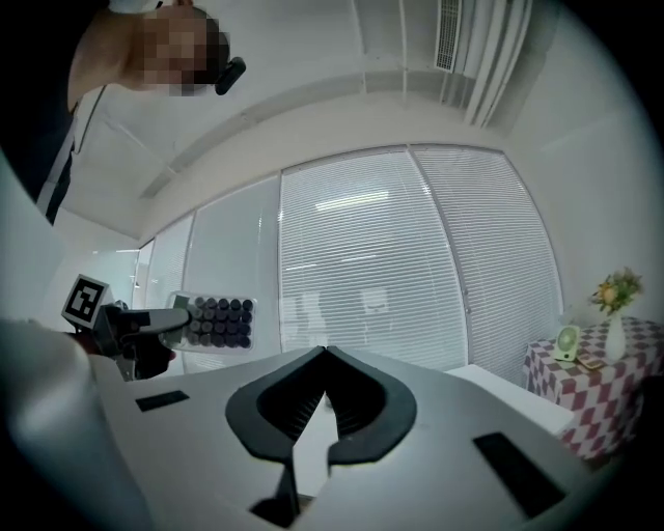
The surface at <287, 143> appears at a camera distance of 1.16 m.
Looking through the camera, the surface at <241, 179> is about 1.18 m away.
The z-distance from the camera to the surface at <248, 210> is 1.09 m.
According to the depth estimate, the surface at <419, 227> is 0.83 m from the camera.
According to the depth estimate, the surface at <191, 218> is 1.25 m from the camera.
